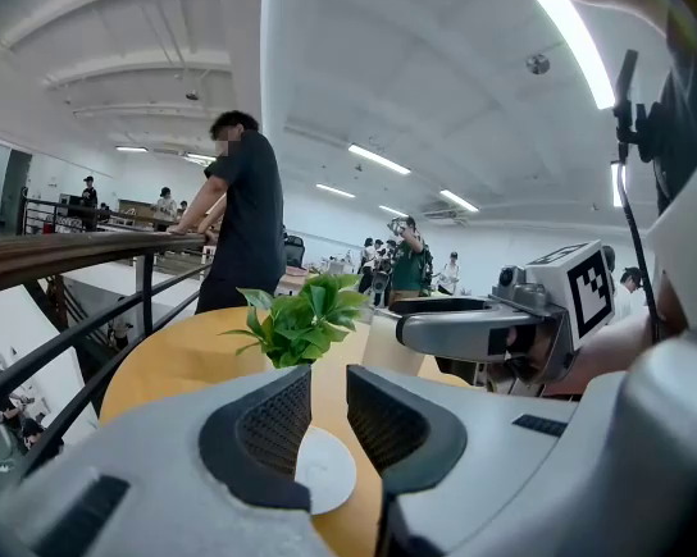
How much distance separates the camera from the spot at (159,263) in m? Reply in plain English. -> I'd estimate 2.64 metres.
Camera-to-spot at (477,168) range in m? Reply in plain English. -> The camera is 3.50 metres from the spot at (477,168).
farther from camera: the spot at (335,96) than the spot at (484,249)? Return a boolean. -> False
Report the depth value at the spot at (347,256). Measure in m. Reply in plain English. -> Somewhere near 5.76 metres.
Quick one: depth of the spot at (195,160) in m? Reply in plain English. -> 3.72 metres.
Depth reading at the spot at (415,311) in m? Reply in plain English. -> Depth: 0.20 metres.
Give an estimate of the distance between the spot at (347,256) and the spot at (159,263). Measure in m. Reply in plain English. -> I get 4.69 metres.
